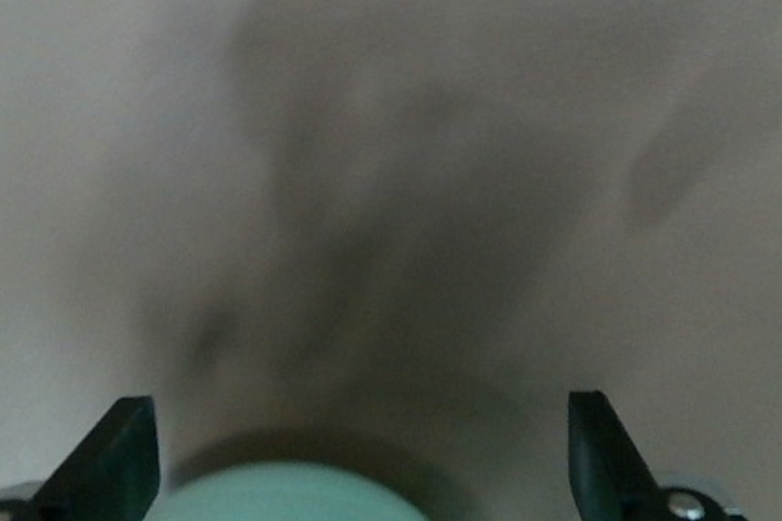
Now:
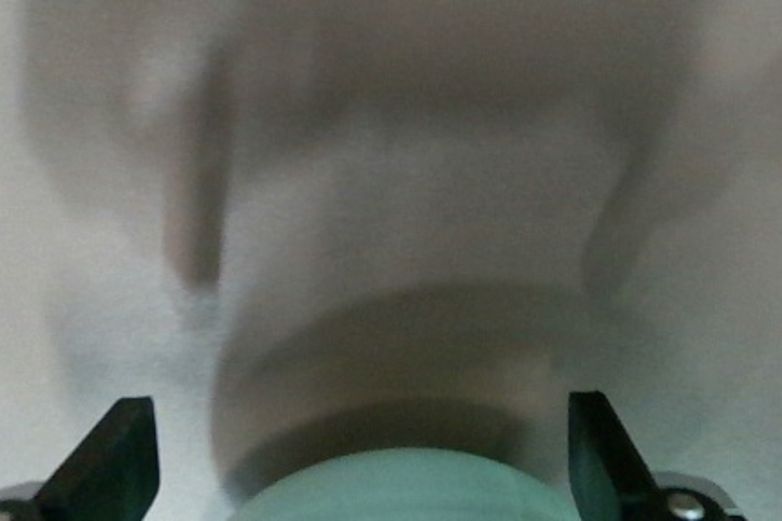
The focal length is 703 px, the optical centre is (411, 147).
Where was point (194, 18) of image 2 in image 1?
[285, 85]
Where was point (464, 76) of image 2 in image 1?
[457, 171]
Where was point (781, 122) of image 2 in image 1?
[673, 260]
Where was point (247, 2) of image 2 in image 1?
[324, 84]
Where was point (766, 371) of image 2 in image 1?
hidden
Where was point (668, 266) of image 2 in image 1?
[575, 355]
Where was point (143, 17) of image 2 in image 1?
[252, 76]
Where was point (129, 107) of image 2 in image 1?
[219, 134]
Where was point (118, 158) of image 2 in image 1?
[197, 168]
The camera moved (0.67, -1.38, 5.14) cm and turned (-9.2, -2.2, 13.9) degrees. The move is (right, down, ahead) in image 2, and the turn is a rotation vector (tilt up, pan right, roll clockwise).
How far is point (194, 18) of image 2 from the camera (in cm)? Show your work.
Match in image 1: (285, 85)
Lens distortion: small
Without the rotation = (285, 85) rotated by (9.2, 2.2, -13.9) degrees = (285, 0)
Parallax in x = 285 - 194 = 91 px
Pixels from centre = 285 - 411 = -126 px
Depth = (focal length · move right - pixels from centre · move ahead) / parallax = (703 · 0.67 - (-126) · 5.14) / 91 = (471.01 - (-647.64)) / 91 = 1118.65 / 91 = 12.3 cm
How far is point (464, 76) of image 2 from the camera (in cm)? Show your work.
Match in image 1: (457, 171)
Lens distortion: small
Without the rotation = (457, 171) rotated by (9.2, 2.2, -13.9) degrees = (475, 43)
Parallax in y = 43 - 76 = -33 px
Pixels from centre = 43 - 147 = -104 px
Depth = (focal length · move down - pixels from centre · move ahead) / parallax = (703 · (-1.38) - (-104) · 5.14) / (-33) = (-970.14 - (-534.56)) / (-33) = -435.58 / (-33) = 13.2 cm
